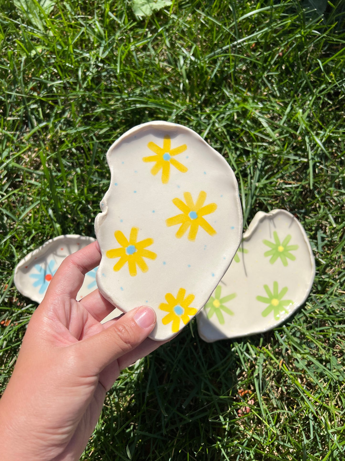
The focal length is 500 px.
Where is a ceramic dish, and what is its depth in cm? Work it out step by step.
Pixel: (166, 223)
Endpoints: (159, 339), (172, 123)
Apparent size = √((172 − 159)² + (339 − 123)²) = 216 px
Actual size ≈ 15.0 cm
Distance = focal length × actual size ÷ apparent size = 500 × 15.0 ÷ 216 = 34.7 cm
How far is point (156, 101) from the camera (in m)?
0.42
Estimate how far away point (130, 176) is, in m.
0.35
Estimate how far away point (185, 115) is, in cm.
42.6
